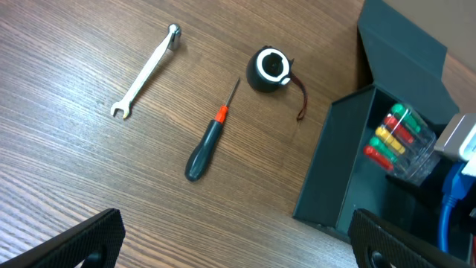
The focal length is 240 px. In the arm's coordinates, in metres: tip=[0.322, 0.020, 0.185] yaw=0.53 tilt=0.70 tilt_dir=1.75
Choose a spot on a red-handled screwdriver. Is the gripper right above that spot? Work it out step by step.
Red-handled screwdriver: pixel (201, 157)
Where the gripper would land: (189, 194)
Error right in the image: about 0.010 m
Error up in the image: about 0.043 m
Image right, in the arm's axes = (cos(yaw), sin(yaw)) = (cos(0.53), sin(0.53)) = (0.863, 0.506)
Image up, in the arm's axes = (-sin(yaw), cos(yaw)) = (-0.506, 0.863)
Move = error right * image right + error up * image up = 0.010 * (0.863, 0.506) + 0.043 * (-0.506, 0.863) = (-0.013, 0.042) m
Target = tip + move = (0.322, 0.020) + (-0.013, 0.042) = (0.309, 0.062) m
Length of the move = sqrt((-0.013)^2 + 0.042^2) = 0.044 m
Lined up (within 0.02 m)? 0.044 >= 0.02, so no
